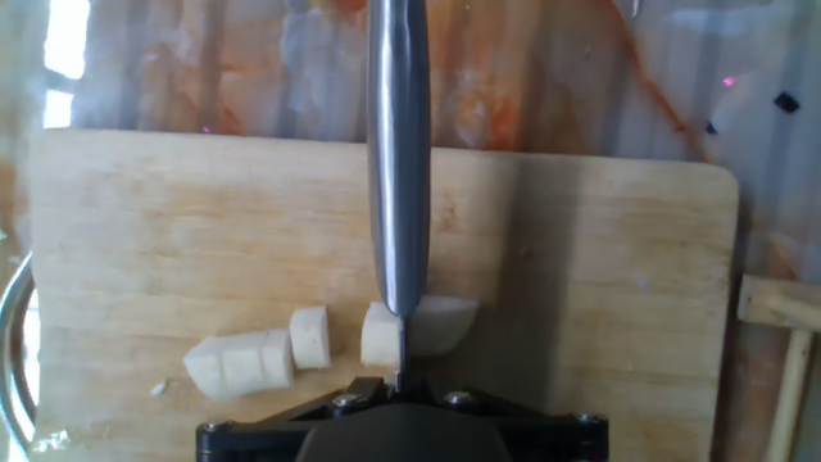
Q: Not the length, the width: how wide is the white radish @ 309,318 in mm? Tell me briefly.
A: Approximately 16 mm.
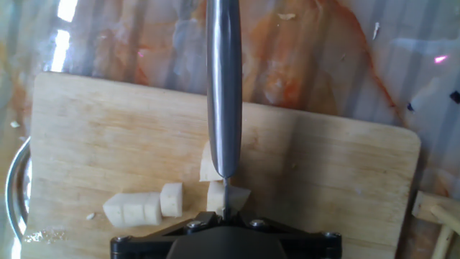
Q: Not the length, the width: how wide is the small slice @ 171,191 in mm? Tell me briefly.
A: Approximately 18 mm.
